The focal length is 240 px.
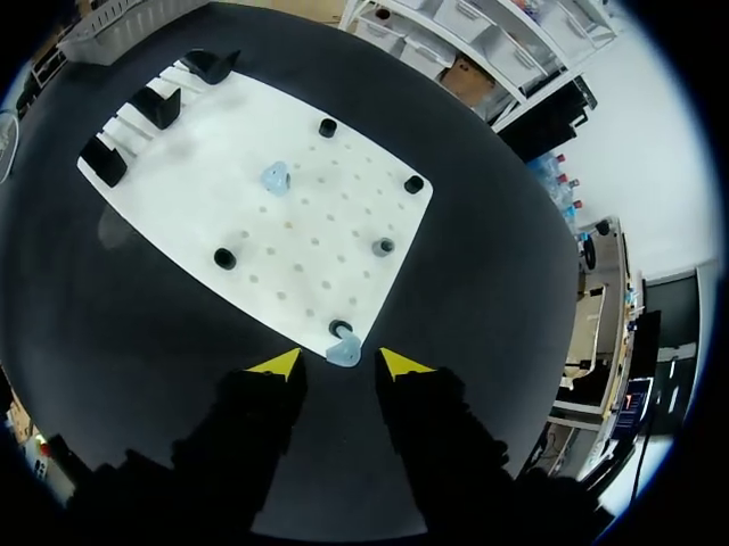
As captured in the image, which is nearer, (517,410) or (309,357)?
(309,357)

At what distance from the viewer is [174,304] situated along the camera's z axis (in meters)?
0.122

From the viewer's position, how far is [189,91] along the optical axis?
0.440 feet

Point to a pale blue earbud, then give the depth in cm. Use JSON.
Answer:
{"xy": [342, 350], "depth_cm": 11.5}

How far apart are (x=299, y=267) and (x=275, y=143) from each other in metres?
0.093

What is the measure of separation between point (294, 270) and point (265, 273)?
18 mm

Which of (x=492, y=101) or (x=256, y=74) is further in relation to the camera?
(x=492, y=101)

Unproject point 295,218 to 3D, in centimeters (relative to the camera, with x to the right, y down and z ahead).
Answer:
(-3.5, -3.0, 15.0)

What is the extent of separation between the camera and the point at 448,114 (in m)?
0.232

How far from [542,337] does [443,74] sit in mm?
1636

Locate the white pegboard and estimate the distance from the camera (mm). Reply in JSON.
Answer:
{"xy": [284, 226], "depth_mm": 147}

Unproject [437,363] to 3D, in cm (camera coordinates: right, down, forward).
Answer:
(7.1, 7.9, 17.3)

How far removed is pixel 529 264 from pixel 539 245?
1.95 inches

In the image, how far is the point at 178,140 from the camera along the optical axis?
5.08 inches

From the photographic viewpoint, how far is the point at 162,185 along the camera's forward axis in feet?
0.402

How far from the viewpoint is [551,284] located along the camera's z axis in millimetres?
254

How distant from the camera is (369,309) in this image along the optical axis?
0.157 metres

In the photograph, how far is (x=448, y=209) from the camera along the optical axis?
0.200 m

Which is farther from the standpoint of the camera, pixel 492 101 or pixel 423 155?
pixel 492 101
